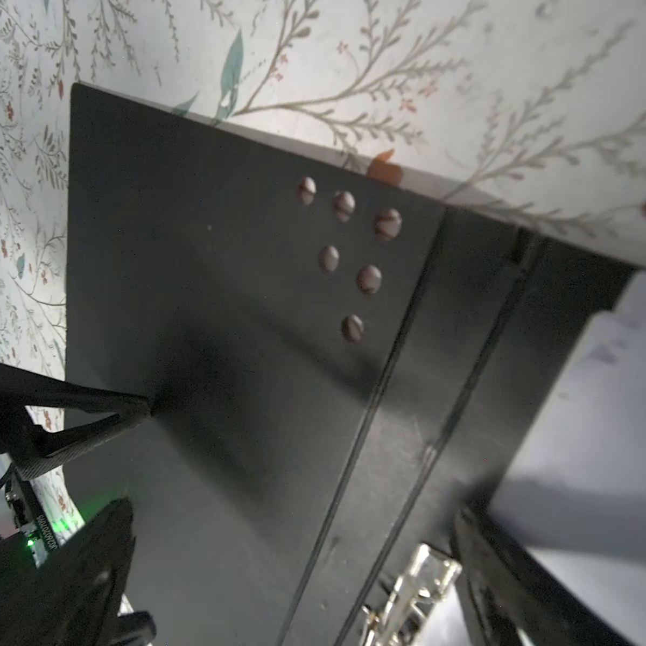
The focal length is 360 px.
1. Calculate the gripper-frame translation, excluding approach, that aligns the gripper with the metal clip at 420,582.
Right by 3.7 centimeters; down by 2.1 centimeters.
2. Report the depth value at the metal clip at 420,582.
~10.2 centimeters.
